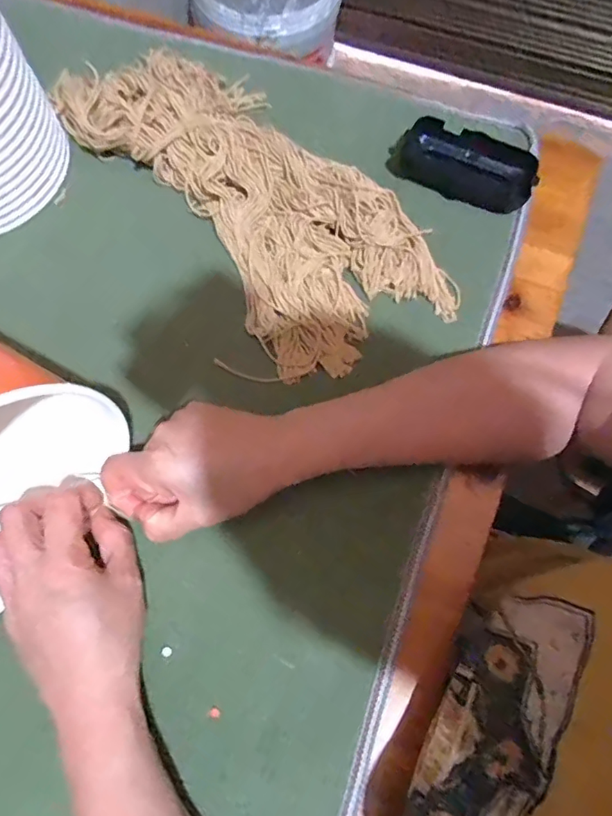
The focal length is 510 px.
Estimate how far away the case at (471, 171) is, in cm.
44.2
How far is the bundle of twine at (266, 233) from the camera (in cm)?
42.2
